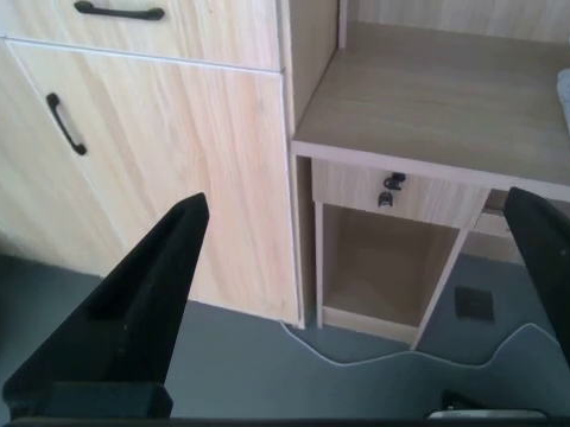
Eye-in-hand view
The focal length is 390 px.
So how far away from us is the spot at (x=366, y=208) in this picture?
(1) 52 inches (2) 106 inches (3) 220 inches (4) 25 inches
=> (4)
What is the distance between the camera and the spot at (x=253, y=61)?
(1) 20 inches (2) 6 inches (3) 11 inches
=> (1)
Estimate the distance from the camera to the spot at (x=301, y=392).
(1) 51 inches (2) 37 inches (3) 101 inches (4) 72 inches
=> (2)
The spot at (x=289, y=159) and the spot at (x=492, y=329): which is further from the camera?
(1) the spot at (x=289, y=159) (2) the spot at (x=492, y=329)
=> (2)
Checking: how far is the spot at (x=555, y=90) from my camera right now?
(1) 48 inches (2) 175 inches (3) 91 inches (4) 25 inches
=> (4)
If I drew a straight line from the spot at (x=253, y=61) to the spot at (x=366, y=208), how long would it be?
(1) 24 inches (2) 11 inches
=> (2)
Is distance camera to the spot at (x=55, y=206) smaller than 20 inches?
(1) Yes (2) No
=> (2)
